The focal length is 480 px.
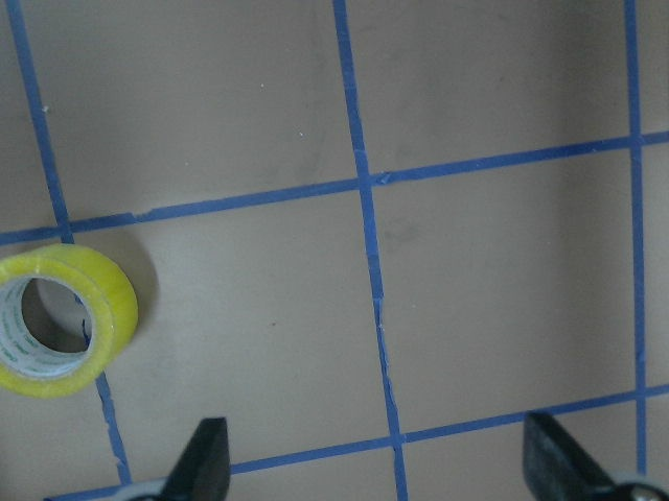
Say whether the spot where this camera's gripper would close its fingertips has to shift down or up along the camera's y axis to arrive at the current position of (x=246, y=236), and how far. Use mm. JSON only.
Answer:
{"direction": "up", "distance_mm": 69}

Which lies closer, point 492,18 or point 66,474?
point 492,18

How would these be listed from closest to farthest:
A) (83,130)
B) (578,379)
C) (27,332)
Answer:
(83,130)
(27,332)
(578,379)

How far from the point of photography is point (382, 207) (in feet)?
1.330

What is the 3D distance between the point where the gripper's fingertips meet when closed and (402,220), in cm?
26.6

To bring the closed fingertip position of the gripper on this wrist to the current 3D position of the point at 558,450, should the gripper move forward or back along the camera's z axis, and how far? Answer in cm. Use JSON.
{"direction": "back", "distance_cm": 3.7}

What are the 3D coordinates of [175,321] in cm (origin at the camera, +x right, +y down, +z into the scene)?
(-14.0, 6.3, 40.8)

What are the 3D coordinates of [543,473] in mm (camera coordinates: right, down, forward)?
(55, 62, 132)

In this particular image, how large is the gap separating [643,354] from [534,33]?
308 millimetres

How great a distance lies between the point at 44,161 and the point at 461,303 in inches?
14.21

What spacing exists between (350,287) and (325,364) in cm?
7.3

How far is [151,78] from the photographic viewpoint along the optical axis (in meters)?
0.371

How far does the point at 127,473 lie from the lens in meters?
0.429

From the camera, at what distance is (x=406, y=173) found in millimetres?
402

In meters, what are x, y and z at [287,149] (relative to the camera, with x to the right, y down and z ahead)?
(-0.043, -0.079, 0.390)

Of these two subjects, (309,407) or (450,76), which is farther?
(309,407)

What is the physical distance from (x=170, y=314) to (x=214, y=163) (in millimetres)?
133

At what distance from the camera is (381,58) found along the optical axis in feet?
1.259

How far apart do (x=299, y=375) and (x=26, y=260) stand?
0.230 m

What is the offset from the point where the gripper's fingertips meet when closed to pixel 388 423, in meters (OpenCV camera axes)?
(0.033, 0.101, 0.282)

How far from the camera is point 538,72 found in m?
0.397

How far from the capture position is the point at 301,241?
405 millimetres

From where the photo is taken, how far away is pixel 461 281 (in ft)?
1.388

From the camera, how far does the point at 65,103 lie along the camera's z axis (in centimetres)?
36.9

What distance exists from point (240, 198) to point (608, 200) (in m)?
0.317

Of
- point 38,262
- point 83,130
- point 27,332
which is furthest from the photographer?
point 27,332

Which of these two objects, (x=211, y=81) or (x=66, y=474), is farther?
(x=66, y=474)
